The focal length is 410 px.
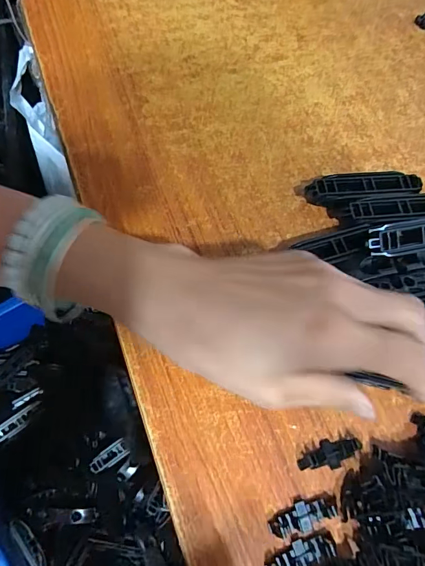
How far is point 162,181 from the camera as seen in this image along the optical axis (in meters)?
0.283

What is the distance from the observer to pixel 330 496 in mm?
219

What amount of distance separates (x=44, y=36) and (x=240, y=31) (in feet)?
0.543

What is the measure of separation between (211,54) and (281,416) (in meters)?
0.290

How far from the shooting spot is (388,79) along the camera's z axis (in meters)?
0.340

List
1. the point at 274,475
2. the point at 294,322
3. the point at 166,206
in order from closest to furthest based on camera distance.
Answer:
the point at 294,322
the point at 274,475
the point at 166,206

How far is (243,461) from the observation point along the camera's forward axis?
22.2cm

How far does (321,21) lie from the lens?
364mm

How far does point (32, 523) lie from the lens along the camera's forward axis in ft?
1.592

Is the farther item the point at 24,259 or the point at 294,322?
the point at 24,259

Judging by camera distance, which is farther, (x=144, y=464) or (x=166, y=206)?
(x=144, y=464)

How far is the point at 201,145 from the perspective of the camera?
0.299m

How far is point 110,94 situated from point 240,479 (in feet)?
0.924

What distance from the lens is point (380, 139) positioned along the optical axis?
31.4cm

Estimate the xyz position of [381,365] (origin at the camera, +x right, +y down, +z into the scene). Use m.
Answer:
(0.067, 0.032, 0.164)

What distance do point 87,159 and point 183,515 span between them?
0.232 meters

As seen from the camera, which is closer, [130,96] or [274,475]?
[274,475]

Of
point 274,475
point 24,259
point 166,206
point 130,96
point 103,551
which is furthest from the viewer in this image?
point 103,551

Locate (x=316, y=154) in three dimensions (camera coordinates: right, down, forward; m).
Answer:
(0.078, -0.097, 0.306)

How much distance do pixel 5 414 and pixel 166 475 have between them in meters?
0.420

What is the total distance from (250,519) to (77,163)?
245 mm

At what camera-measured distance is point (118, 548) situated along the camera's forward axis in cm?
48.2

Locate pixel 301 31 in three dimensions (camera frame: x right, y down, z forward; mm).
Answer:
(78, -224, 355)
